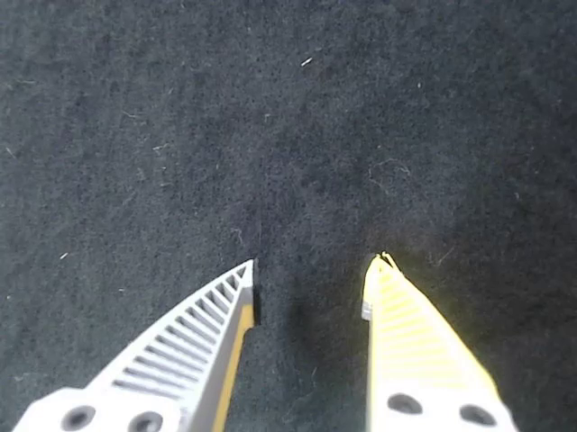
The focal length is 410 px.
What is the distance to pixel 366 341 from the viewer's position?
0.131m

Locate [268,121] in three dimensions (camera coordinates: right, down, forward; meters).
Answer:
(-0.004, -0.032, 0.148)

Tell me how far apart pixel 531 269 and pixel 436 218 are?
0.102 feet

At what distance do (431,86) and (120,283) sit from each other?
5.10 inches

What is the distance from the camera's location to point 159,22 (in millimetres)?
164

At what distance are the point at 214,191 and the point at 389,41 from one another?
81 millimetres

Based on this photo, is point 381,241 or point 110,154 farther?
point 110,154

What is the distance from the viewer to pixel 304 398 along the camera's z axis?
133 millimetres

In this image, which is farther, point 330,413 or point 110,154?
point 110,154

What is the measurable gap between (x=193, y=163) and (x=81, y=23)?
81 millimetres

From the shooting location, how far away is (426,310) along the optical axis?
0.327ft

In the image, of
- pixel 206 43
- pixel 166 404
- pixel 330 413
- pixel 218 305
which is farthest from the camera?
pixel 206 43

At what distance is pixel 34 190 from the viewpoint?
164 millimetres

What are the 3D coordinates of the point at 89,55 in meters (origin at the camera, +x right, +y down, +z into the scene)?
(-0.077, -0.063, 0.168)

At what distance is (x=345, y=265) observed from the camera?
5.35 inches

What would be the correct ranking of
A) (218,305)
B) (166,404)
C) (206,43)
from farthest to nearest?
(206,43) > (218,305) > (166,404)

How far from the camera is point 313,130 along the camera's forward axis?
145 mm

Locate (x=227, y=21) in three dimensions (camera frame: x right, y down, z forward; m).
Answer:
(-0.020, -0.073, 0.158)

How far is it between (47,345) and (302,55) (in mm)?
142

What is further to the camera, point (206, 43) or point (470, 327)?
point (206, 43)

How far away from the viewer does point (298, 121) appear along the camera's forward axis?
14.6cm

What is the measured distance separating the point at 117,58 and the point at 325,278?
11.9 centimetres

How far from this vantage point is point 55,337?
152 millimetres
